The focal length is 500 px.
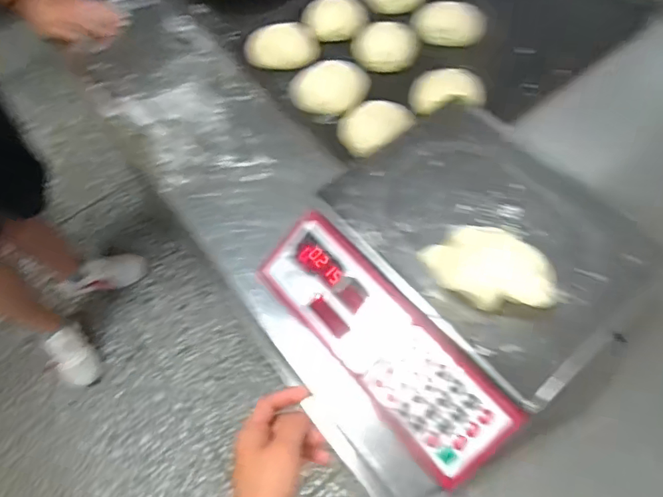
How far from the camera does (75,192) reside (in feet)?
6.046

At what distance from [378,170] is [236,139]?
26.0 cm

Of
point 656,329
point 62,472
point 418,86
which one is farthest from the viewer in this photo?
point 62,472

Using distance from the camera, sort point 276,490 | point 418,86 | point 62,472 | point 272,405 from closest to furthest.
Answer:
point 276,490 < point 272,405 < point 418,86 < point 62,472

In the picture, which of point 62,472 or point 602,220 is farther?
point 62,472

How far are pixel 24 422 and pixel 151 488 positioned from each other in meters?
0.399

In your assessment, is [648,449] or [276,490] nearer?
[276,490]

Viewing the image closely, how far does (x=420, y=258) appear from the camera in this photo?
488 millimetres

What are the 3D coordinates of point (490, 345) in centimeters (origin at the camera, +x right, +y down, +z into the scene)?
(13.8, 8.4, 43.6)

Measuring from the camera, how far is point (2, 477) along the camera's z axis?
4.077 feet

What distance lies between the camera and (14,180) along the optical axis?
3.344 feet

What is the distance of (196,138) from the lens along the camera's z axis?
0.720 m

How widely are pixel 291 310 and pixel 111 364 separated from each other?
1.031 m

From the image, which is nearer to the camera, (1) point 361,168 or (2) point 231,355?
(1) point 361,168

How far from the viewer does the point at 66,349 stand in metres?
1.350

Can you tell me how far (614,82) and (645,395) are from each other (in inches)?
17.32

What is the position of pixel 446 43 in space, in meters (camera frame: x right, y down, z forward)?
(0.187, -0.333, 0.817)

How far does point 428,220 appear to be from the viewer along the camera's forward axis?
510mm

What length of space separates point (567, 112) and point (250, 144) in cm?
46.5

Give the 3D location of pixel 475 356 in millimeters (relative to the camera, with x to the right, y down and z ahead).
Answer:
(126, 94, 439)

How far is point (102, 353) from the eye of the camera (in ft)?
4.558

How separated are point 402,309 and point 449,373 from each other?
0.073 m

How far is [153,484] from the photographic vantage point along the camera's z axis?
121.8cm
